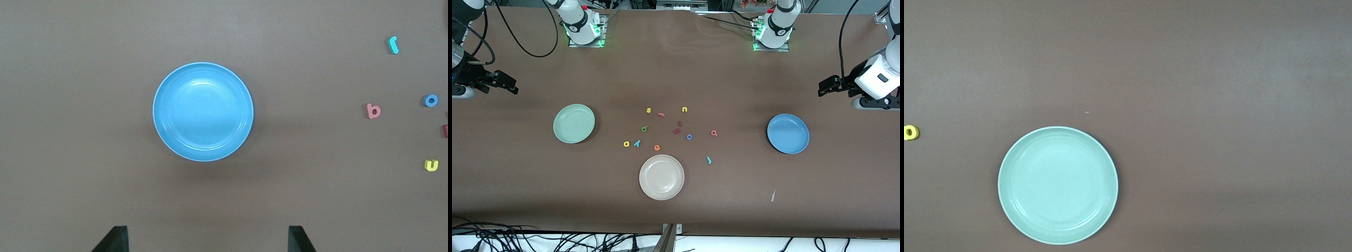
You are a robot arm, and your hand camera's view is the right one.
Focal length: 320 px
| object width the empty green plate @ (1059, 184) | 20.0 cm |
